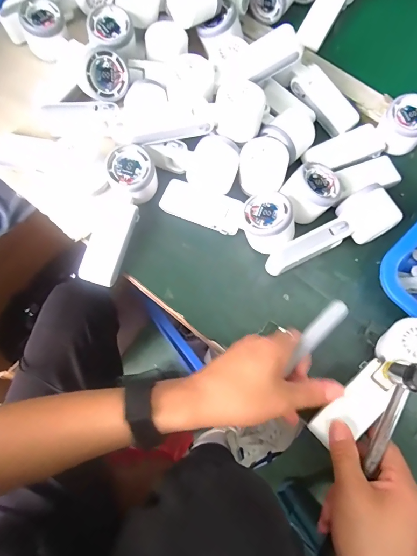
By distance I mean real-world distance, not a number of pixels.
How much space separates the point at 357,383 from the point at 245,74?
0.38m

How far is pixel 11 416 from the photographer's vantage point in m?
0.28

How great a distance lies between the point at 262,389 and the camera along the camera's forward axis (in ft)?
0.94

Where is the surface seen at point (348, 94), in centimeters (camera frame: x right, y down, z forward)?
(20.7, -27.1, 51.7)

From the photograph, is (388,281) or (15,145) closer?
(388,281)

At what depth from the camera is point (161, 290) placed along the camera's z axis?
0.41m

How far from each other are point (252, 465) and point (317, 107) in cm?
60.0

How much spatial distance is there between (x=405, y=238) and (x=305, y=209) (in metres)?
0.12

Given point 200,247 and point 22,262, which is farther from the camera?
point 22,262

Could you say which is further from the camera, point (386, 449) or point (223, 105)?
point (223, 105)

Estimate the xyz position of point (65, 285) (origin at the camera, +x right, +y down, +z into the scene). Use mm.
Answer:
(-268, 15, 626)

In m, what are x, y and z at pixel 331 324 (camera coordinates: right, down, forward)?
(0.117, 0.045, 0.327)

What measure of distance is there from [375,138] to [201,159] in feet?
0.78

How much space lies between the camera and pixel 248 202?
39.9 centimetres

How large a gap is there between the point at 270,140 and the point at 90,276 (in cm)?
27.2

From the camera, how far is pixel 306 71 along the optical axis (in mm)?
481

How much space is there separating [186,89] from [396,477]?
1.500 ft

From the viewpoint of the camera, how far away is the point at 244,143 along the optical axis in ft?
1.40

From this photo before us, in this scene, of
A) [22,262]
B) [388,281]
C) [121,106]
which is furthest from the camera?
[22,262]

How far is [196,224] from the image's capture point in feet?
1.42

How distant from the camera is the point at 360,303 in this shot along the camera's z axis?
0.41 meters

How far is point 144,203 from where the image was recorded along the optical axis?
44.3cm

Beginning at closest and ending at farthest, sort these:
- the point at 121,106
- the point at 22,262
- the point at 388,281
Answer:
the point at 388,281
the point at 121,106
the point at 22,262
